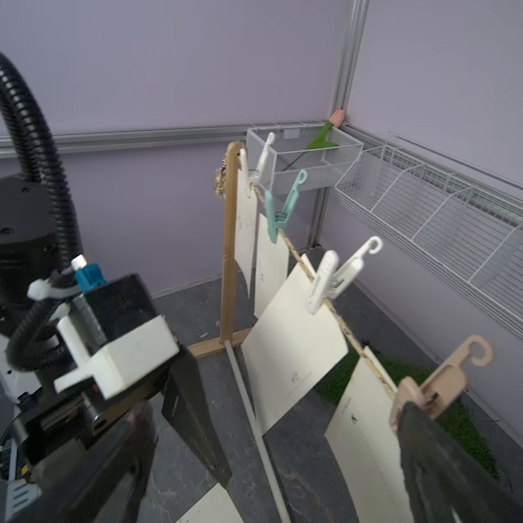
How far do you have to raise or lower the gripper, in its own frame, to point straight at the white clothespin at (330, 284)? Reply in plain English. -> The up/down move of the end effector in its own frame that lines it up with the white clothespin at (330, 284) is 1.4 in down.
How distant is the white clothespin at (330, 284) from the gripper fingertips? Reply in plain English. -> The distance separating the white clothespin at (330, 284) from the fingertips is 5.7 in.
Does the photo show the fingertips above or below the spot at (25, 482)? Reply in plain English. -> The fingertips appear above the spot at (25, 482) in the photo.
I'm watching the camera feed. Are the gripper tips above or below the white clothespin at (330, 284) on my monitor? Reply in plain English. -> The gripper tips appear below the white clothespin at (330, 284) in the photo.
